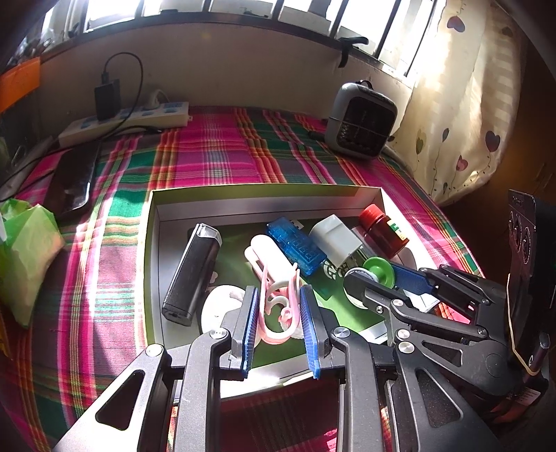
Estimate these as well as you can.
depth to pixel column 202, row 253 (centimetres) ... 13
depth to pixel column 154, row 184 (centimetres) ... 20
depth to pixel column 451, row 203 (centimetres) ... 52
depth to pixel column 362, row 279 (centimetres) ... 14
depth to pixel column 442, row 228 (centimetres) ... 30
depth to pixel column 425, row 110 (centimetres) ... 41
